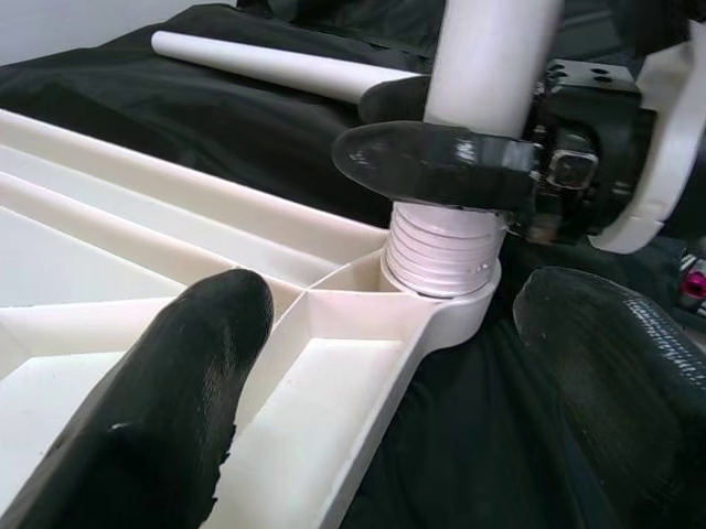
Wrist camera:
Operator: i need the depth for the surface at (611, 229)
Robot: About 146 millimetres
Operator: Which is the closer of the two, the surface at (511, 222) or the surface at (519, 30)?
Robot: The surface at (519, 30)
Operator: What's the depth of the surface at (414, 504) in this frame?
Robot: About 157 millimetres
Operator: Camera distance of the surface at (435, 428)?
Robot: About 179 millimetres
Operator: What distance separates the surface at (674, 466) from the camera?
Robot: About 58 millimetres
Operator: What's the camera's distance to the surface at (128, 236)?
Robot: About 238 millimetres
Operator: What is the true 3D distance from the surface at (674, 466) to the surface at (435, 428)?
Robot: About 127 millimetres
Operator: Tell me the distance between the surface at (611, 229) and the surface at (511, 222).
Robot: About 34 millimetres
